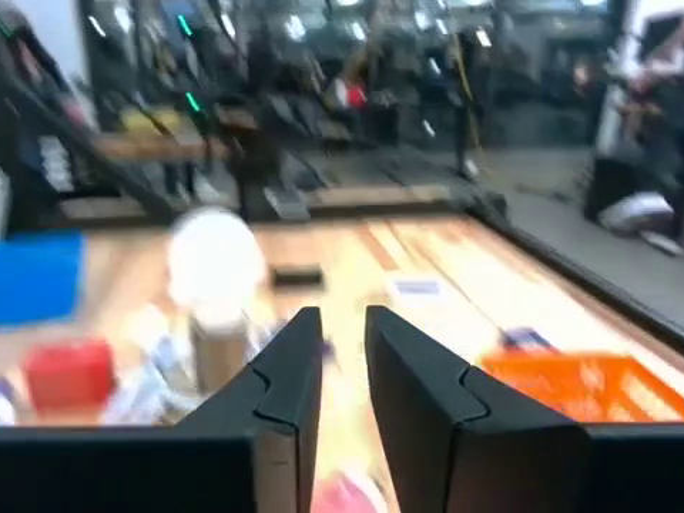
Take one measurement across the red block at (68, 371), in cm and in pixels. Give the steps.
Physical span ≈ 4.9 cm
Opposite edges: (65, 344), (73, 408)
Apparent span = √((73 - 65)² + (408 - 344)²) = 64 px
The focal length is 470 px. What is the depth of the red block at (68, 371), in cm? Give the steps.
Depth = focal length · physical span / apparent span = 470 · 4.9 / 64 = 36.0 cm
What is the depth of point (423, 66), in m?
4.074
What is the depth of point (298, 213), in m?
0.762
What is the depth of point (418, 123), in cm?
424.7
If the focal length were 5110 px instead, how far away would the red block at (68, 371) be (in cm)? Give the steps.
Depth = focal length · physical span / apparent span = 5110 · 4.9 / 64 = 391.2 cm
